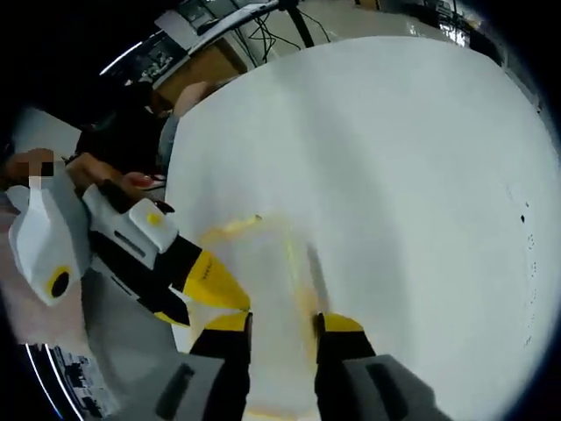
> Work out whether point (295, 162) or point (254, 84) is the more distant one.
Probably point (254, 84).
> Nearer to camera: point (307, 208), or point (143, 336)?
The nearer one is point (307, 208).
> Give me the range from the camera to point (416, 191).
The camera is 160 mm from point (416, 191).
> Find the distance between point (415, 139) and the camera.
That's 168 mm.
